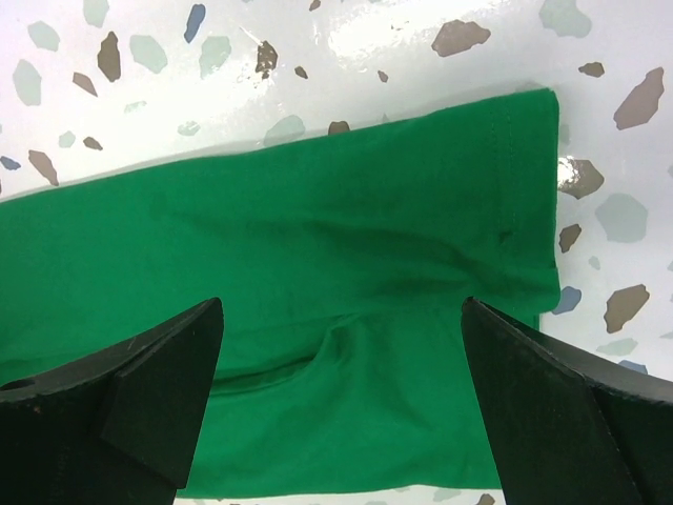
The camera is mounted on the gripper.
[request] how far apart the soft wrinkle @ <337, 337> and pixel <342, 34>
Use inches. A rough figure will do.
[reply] 6 in.
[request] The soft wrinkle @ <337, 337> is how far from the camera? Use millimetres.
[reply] 219 mm.
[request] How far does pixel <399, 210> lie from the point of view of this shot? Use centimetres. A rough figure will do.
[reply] 18 cm.
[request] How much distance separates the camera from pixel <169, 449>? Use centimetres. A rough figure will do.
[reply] 10 cm.
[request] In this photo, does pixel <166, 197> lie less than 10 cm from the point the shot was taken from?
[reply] No.
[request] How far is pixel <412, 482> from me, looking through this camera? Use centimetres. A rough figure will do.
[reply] 24 cm.
